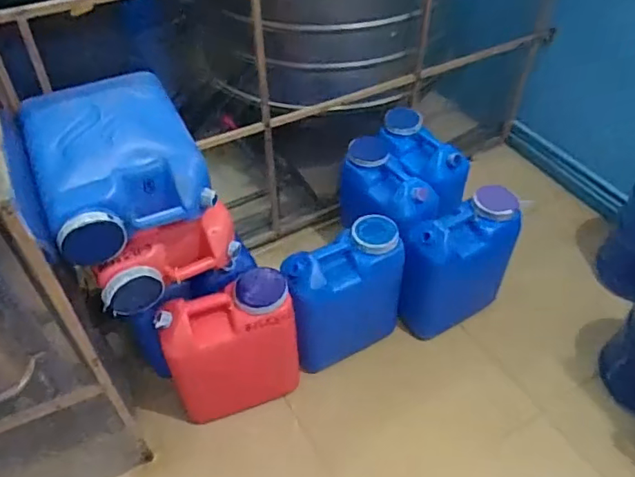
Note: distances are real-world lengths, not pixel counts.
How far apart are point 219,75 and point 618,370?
1377 millimetres

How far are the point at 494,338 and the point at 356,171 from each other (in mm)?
648

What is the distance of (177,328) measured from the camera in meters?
1.22

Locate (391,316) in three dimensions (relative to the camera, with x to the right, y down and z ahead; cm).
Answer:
(21.5, 22.7, 154.4)

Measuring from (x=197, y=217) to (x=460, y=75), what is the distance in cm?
145.0

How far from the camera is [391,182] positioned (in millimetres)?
1543

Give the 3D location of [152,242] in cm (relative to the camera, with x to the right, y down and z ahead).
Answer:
(-35.5, 1.0, 113.2)

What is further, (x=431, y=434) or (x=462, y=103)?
(x=462, y=103)

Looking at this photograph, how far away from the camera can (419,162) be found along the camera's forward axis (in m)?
1.66

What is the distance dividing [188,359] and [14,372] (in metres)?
0.38

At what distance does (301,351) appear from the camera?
4.717 ft

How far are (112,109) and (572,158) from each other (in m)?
1.66

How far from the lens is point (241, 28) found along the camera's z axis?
145.2 cm

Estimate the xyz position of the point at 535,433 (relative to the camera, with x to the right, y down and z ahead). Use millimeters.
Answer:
(613, 549, 1485)

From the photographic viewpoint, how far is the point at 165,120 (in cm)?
113.3

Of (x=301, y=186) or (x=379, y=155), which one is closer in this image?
(x=379, y=155)

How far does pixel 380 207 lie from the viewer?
5.096 ft

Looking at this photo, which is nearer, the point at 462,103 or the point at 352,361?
the point at 352,361

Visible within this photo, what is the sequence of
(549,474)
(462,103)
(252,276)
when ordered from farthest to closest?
(462,103) > (549,474) > (252,276)

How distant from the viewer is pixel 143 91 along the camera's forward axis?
1.16m

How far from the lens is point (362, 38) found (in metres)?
1.66

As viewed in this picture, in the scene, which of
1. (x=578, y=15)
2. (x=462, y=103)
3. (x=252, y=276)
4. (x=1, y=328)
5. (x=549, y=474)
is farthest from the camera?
(x=462, y=103)

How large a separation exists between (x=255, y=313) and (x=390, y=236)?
0.40 metres
